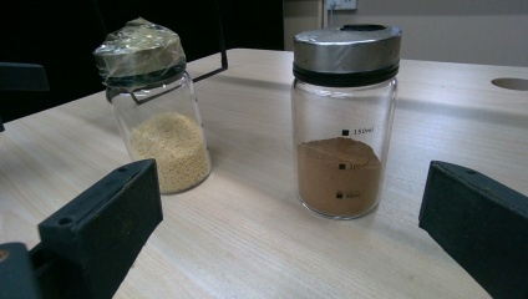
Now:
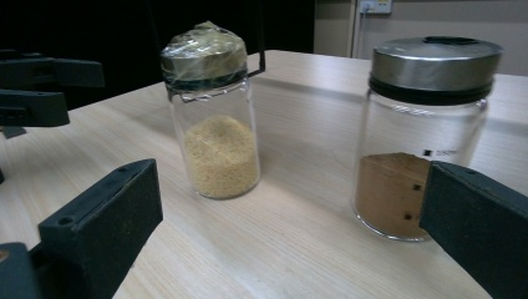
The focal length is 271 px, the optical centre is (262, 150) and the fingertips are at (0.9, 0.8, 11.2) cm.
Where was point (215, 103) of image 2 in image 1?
[153, 98]
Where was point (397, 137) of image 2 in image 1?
[324, 121]
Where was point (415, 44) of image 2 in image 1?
[330, 31]
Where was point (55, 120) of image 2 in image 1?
out of view
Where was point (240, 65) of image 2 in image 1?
[175, 59]
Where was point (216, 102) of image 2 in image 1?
[153, 98]
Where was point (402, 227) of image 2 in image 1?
[337, 206]
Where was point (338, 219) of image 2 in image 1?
[281, 205]
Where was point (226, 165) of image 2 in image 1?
[171, 159]
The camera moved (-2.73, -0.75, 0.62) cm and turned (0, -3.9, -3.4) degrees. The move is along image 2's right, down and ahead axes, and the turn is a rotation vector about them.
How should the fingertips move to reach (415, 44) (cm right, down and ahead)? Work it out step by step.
Match in image 1: (330, 31)
Lens distortion: small
Without the rotation = (330, 31) rotated by (0, 3.9, 3.4) degrees = (357, 33)
Parallax in x = 357 - 415 = -58 px
Pixels from centre = 357 - 262 = 95 px
Depth = (focal length * move right - pixels from centre * move ahead) / parallax = (271 * (-2.73) - 95 * 0.62) / (-58) = (-739.83 - 58.9) / (-58) = -798.73 / (-58) = 13.8 cm
Right of the camera = (x - centre x) * depth / focal length = (415 - 262) * 13.8 / 271 = 7.8 cm
Down from the camera = (y - centre y) * depth / focal length = (44 - 150) * 13.8 / 271 = -5.4 cm
Offset = (right, down, depth) - fingertips = (7.8, -5.4, 13.8) - (0.9, 0.8, 11.2) = (6.9, -6.2, 2.6) cm
If I closed now, would that point be between the fingertips? no
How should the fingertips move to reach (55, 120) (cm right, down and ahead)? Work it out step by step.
Match in image 1: out of view, so can't triangulate
Estimated depth ~ 18.3 cm
Right of the camera ~ -14.2 cm
Down from the camera ~ -2.1 cm
Offset = (right, down, depth) - fingertips = (-14.2, -2.1, 18.3) - (0.9, 0.8, 11.2) = (-15.1, -2.9, 7.1) cm
If I closed now, would that point be between the fingertips? no
